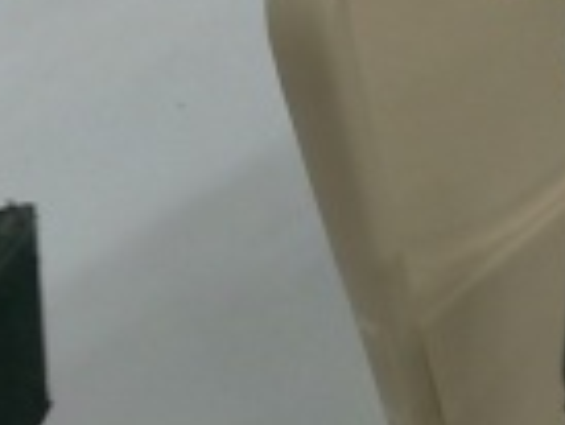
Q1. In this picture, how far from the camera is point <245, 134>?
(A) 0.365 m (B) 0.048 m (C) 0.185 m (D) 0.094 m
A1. (A) 0.365 m

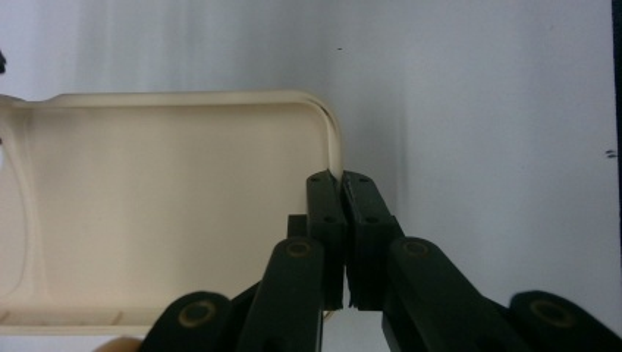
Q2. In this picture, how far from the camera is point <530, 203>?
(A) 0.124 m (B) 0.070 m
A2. (A) 0.124 m

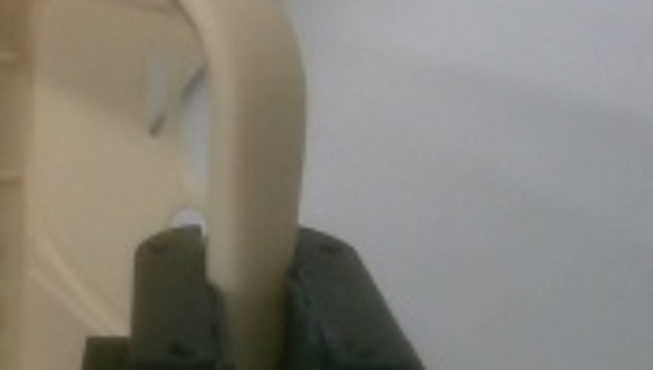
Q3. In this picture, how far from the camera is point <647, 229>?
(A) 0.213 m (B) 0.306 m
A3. (A) 0.213 m

